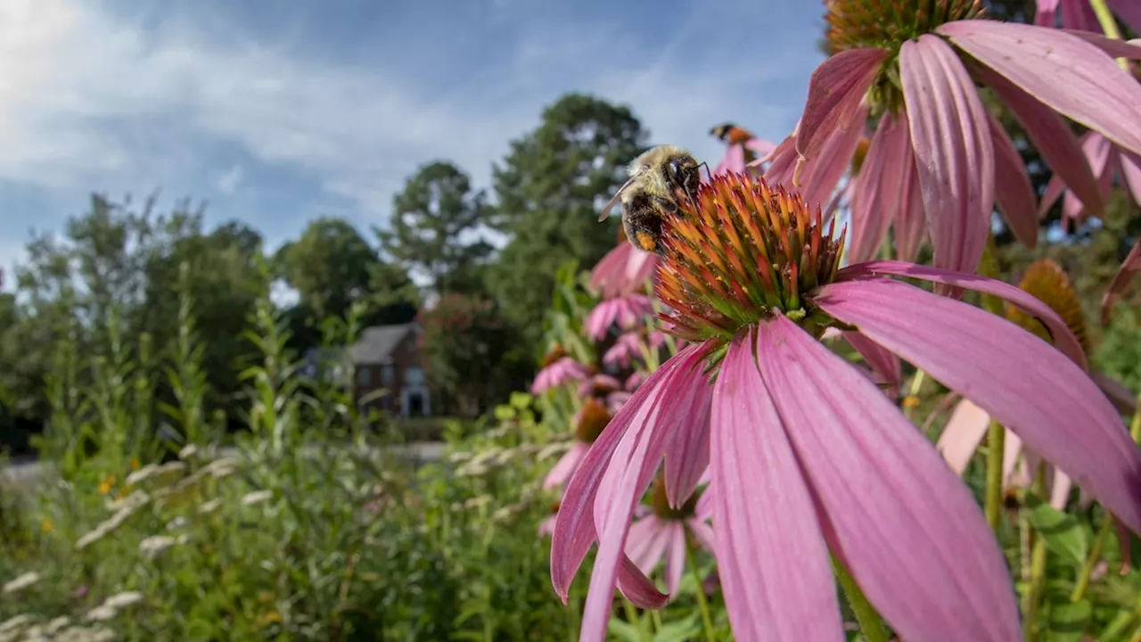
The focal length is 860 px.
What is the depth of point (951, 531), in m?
0.103
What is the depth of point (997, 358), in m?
0.114
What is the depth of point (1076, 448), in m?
0.108
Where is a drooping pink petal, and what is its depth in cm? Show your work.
Position in the image: (889, 497)
Opposite edges: (769, 322), (985, 637)
Size in pixels = sqrt((985 - 769)**2 + (637 - 322)**2) = 382 px
True size ~ 4.8 cm
Depth = focal length * true size / size in pixels = 860 * 4.8 / 382 = 10.8 cm
